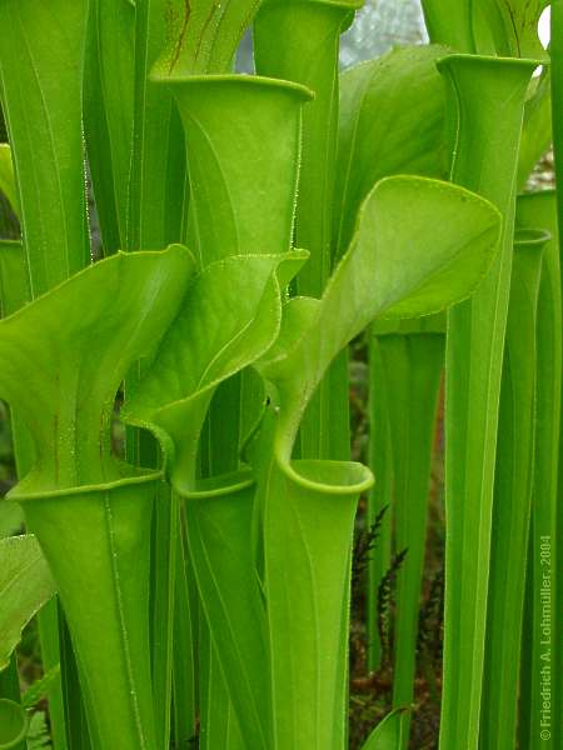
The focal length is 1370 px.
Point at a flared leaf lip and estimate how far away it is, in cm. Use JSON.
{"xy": [235, 80], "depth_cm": 53.8}
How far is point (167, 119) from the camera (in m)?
0.61
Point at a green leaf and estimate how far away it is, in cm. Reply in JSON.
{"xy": [409, 483], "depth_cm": 90.3}
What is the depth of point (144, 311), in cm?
52.6
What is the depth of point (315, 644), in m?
0.55
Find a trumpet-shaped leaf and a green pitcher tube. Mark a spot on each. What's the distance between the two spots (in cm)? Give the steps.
Trumpet-shaped leaf: at (179, 424), depth ≈ 53.5 cm
Green pitcher tube: at (240, 160), depth ≈ 55.8 cm
Offset in the image plane ≈ 10.9 cm
Depth offset = 55.8 - 53.5 = 2.3 cm
Distance = sqrt(offset in the image plane^2 + depth offset^2) = sqrt(10.9^2 + 2.3^2) = 11.1 cm
